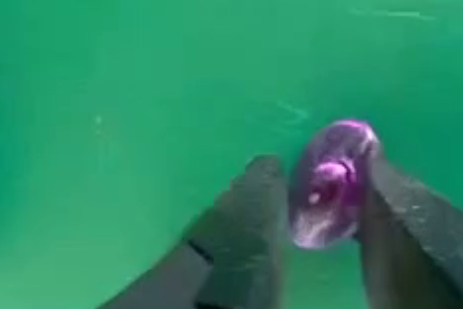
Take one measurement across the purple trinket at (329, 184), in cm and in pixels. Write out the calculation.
Real size ~ 2.2 cm
Edges: (311, 247), (348, 120)
Apparent size = sqrt((348 - 311)**2 + (247 - 120)**2) = 132 px
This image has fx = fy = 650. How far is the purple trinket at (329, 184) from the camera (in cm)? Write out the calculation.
Depth = focal length * real size / apparent size = 650 * 2.2 / 132 = 10.8 cm
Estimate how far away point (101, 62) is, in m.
0.124
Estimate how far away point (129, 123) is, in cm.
12.3
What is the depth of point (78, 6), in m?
0.126
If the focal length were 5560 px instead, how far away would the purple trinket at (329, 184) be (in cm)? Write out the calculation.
Depth = focal length * real size / apparent size = 5560 * 2.2 / 132 = 92.7 cm
